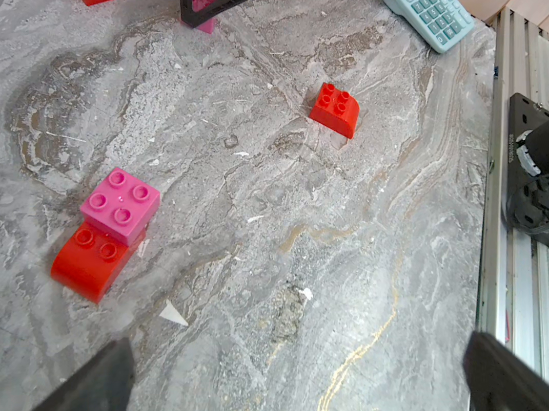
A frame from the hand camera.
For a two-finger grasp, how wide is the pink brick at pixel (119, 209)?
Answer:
Around 3.5 centimeters.
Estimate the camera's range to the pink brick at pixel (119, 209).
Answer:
Around 19.9 centimeters.
